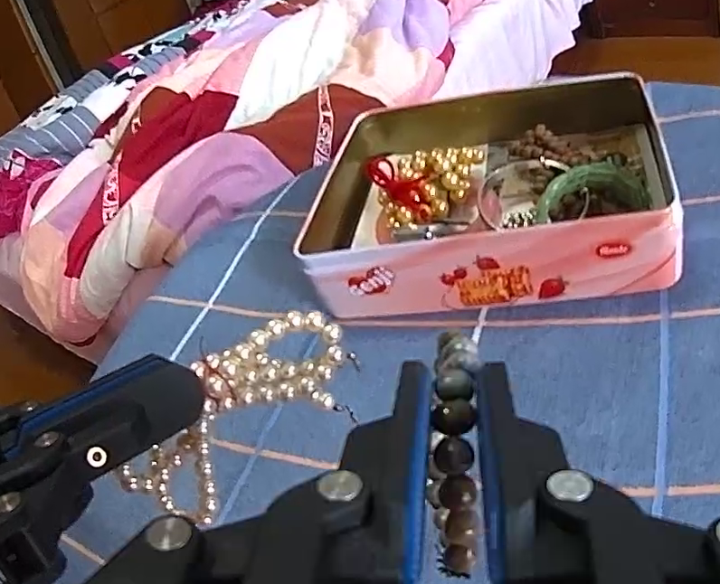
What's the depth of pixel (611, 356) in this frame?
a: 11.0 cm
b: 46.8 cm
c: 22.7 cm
c: 22.7 cm

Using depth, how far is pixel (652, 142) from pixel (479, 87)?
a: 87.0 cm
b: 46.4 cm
a: 87.0 cm

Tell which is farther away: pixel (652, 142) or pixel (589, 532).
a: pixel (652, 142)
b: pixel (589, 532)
a: pixel (652, 142)

